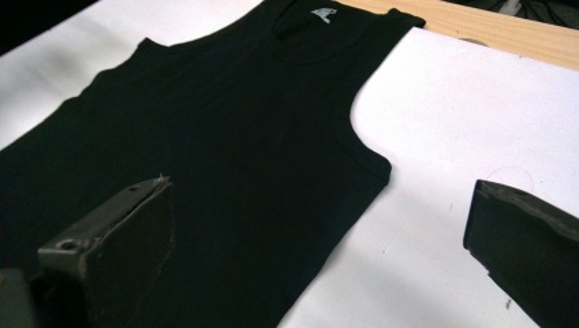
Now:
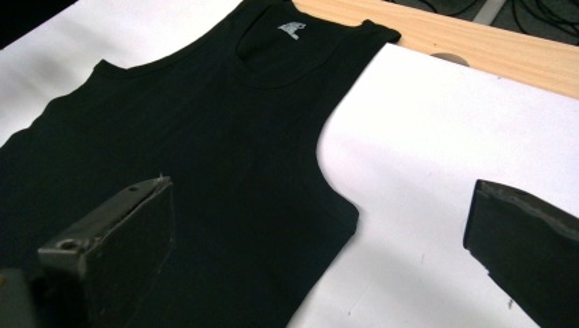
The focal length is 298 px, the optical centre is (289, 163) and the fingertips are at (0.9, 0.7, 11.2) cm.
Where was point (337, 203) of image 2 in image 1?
[370, 158]
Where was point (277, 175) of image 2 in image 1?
[314, 135]
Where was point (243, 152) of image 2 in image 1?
[281, 116]
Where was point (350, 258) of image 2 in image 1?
[383, 206]
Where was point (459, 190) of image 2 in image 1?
[483, 153]
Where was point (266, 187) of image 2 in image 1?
[304, 145]
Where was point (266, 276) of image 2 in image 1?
[306, 219]
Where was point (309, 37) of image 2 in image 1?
[340, 21]
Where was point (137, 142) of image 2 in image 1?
[181, 107]
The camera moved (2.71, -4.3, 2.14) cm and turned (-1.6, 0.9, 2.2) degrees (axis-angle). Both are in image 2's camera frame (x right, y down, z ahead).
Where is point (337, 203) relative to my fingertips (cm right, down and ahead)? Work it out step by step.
In image 1: (370, 158)
Lens distortion: small
Without the rotation = (370, 158) rotated by (1.6, -0.9, -2.2) degrees = (365, 147)
Disparity in y = 147 - 203 = -56 px
Pixels from centre = 147 - 163 = -16 px
Depth = (focal length * move down - pixels from centre * move ahead) / disparity = (298 * (-4.3) - (-16) * 2.14) / (-56) = (-1281.4 - (-34.24)) / (-56) = -1247.16 / (-56) = 22.3 cm
Right of the camera = (x - centre x) * depth / focal length = (337 - 289) * 22.3 / 298 = 3.6 cm
Down from the camera = (y - centre y) * depth / focal length = (203 - 163) * 22.3 / 298 = 3.0 cm
Offset = (right, down, depth) - fingertips = (3.6, 3.0, 22.3) - (0.9, 0.7, 11.2) = (2.7, 2.3, 11.1) cm
If I closed now, would that point be between the fingertips? no
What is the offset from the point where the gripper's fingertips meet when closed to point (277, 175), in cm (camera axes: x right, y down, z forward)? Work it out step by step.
In image 1: (314, 135)
Lens distortion: small
Without the rotation = (314, 135) rotated by (1.6, -0.9, -2.2) degrees = (308, 126)
Disparity in y = 126 - 175 = -49 px
Pixels from centre = 126 - 163 = -37 px
Depth = (focal length * move down - pixels from centre * move ahead) / disparity = (298 * (-4.3) - (-37) * 2.14) / (-49) = (-1281.4 - (-79.18)) / (-49) = -1202.22 / (-49) = 24.5 cm
Right of the camera = (x - centre x) * depth / focal length = (277 - 289) * 24.5 / 298 = -1.0 cm
Down from the camera = (y - centre y) * depth / focal length = (175 - 163) * 24.5 / 298 = 1.0 cm
Offset = (right, down, depth) - fingertips = (-1.0, 1.0, 24.5) - (0.9, 0.7, 11.2) = (-1.9, 0.3, 13.3) cm
If I closed now, would that point be between the fingertips? no
